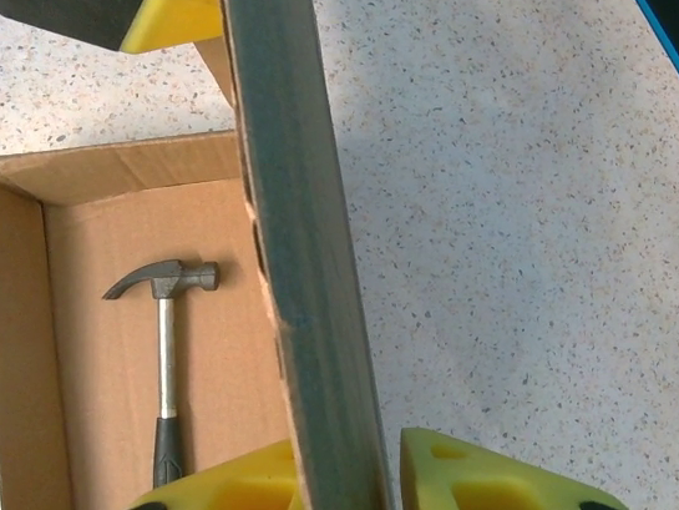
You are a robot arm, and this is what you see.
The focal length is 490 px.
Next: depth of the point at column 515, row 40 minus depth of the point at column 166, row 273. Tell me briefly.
By about 2.0 inches.
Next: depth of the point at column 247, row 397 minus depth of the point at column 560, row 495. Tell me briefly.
By about 9.1 inches.
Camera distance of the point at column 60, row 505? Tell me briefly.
10.5 inches or so.
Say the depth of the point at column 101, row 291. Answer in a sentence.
That's 11.6 inches.
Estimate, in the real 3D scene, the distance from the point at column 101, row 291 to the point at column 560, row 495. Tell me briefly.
roughly 11.4 inches
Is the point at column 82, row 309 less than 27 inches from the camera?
yes
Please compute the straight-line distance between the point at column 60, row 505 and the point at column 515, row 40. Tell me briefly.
Roughly 16.0 inches.
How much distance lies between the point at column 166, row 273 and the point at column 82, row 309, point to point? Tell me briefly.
~2.2 inches
